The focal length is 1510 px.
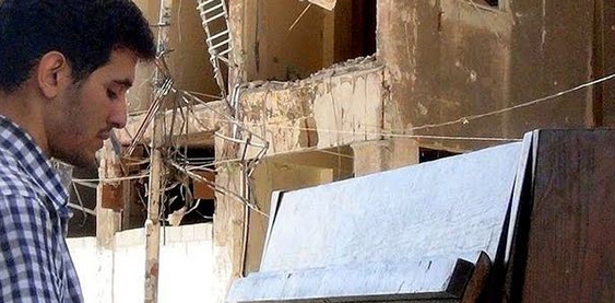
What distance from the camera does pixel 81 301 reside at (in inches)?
115

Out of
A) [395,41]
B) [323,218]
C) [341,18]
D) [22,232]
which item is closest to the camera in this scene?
[22,232]

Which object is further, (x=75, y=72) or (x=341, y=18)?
(x=341, y=18)

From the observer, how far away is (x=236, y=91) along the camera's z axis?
18.4 meters

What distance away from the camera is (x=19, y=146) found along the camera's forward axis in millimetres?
2960

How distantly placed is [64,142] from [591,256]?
1273 mm

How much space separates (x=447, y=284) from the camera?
3534 millimetres

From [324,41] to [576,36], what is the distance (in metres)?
3.26

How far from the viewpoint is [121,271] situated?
20480 millimetres

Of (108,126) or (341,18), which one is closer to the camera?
(108,126)

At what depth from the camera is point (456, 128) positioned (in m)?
18.1

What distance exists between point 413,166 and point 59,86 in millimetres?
1677

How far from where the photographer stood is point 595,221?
11.7 feet

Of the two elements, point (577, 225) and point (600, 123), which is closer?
point (577, 225)

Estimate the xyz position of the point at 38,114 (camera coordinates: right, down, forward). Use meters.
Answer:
(-0.54, -0.07, 3.01)

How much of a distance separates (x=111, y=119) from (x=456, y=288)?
0.94 meters

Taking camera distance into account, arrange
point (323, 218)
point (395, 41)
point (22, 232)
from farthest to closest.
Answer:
1. point (395, 41)
2. point (323, 218)
3. point (22, 232)

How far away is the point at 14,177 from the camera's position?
9.18ft

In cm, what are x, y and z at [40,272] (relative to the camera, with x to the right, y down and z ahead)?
(-48, 22, 268)

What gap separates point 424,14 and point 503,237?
14.2 meters

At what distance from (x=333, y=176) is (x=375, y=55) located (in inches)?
106

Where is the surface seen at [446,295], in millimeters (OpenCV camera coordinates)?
(325, 339, 3581)

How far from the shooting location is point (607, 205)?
11.8 feet
